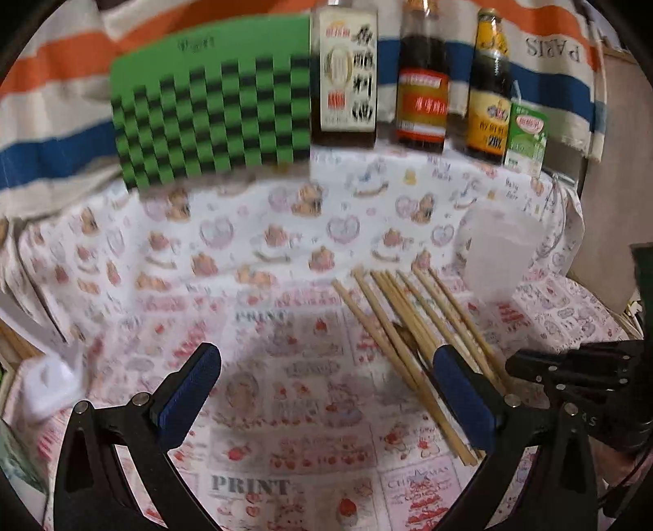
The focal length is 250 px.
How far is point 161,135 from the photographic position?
0.494ft

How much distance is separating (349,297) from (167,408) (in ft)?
0.753

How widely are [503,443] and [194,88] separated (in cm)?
26.0

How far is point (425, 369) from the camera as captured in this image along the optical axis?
7.61 inches

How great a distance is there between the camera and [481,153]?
259 millimetres

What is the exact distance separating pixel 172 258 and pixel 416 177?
279 mm

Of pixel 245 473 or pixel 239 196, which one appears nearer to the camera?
pixel 245 473

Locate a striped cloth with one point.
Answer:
(53, 119)

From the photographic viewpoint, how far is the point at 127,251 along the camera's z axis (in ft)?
0.717

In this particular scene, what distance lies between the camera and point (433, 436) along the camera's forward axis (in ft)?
0.464

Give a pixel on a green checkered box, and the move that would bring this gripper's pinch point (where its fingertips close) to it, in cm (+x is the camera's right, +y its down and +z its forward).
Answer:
[212, 119], offset (-8.8, -15.5, 2.5)

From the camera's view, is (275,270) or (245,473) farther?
(275,270)

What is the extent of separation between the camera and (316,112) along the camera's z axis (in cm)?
22.0

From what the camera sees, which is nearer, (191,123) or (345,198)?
(191,123)

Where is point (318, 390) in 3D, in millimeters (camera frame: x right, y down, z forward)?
(-5, 92, 181)

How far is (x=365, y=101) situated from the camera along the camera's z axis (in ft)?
0.694

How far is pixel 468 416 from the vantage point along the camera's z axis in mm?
67

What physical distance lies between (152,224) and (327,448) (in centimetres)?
25.9

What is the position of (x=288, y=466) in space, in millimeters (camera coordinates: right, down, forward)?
(-24, 129, 129)

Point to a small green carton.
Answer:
(526, 137)
